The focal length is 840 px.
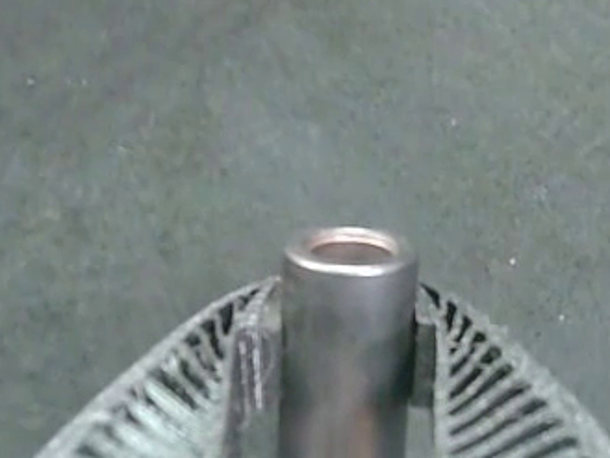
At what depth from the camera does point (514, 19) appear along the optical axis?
17.2cm

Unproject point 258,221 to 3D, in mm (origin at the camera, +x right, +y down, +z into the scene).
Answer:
(-9, -2, 170)

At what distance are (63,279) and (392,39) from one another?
8.4cm

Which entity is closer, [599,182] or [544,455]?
[544,455]

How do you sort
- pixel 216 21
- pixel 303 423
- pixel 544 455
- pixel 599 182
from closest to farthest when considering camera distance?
pixel 544 455, pixel 303 423, pixel 599 182, pixel 216 21

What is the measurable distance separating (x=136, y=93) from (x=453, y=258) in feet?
0.260

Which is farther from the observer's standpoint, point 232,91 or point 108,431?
point 232,91

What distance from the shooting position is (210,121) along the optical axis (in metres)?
0.180

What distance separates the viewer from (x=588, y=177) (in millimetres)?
157

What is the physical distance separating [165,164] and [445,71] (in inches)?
2.43

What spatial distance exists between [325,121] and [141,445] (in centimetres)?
9.4

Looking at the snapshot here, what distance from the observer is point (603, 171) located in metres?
0.157

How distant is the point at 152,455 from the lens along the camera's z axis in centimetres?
9.3

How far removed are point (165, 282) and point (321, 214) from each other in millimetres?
34

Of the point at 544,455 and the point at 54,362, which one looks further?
the point at 54,362

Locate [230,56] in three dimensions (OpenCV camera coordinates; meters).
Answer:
(-0.016, -0.038, 0.184)

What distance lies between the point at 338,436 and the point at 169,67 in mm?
99

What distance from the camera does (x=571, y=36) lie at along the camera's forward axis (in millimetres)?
168

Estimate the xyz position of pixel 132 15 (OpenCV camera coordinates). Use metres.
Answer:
(-0.040, -0.049, 0.194)

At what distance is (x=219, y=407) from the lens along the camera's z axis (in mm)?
102

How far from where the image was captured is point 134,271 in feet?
0.566

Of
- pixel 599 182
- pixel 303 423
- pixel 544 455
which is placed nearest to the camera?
pixel 544 455

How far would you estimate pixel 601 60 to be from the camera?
0.539ft
